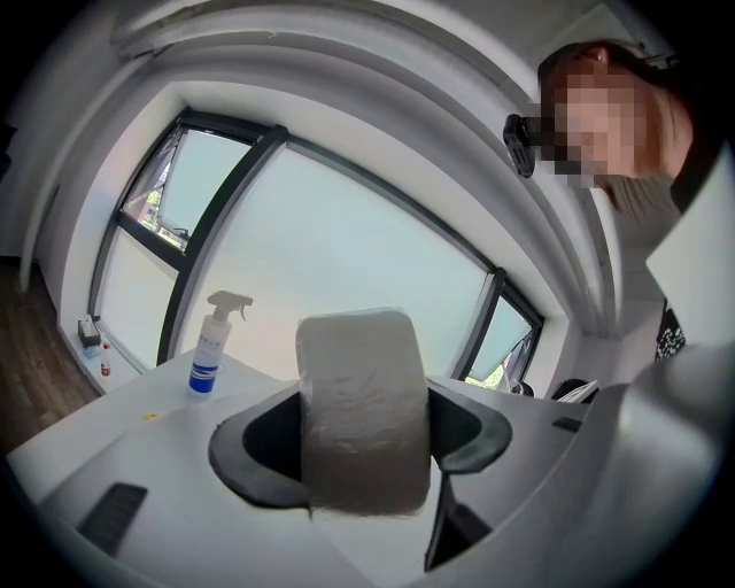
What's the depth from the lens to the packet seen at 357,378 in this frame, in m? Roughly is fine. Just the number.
0.08
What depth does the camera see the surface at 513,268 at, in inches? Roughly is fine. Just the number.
37
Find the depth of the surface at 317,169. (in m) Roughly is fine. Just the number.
0.85
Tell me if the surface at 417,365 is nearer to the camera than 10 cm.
Yep.
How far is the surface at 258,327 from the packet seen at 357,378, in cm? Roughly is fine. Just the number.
92
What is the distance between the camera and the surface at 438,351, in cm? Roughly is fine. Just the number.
103
